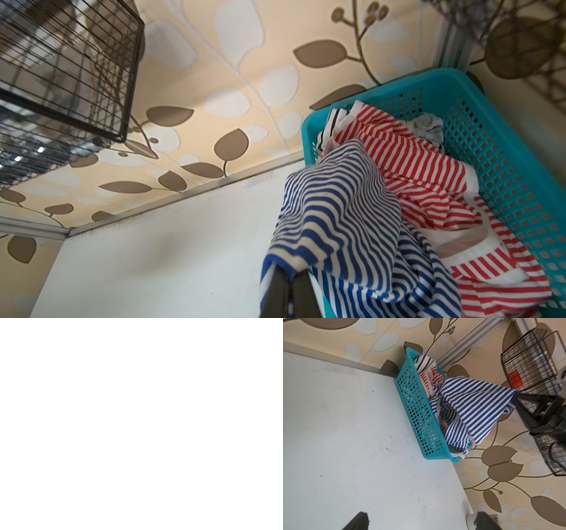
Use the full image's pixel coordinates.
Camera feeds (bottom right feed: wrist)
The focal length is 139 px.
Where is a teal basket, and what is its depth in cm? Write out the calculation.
Pixel: (413, 407)
Opposite edges: (405, 361), (442, 459)
Apparent size = sqrt((442 - 405)^2 + (459 - 361)^2) = 105 px
Physical size: about 29.9 cm
Distance = focal length * physical size / apparent size = 139 * 29.9 / 105 = 39.6 cm
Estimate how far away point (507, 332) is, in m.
0.490
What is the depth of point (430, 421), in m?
0.405
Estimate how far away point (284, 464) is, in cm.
19.6
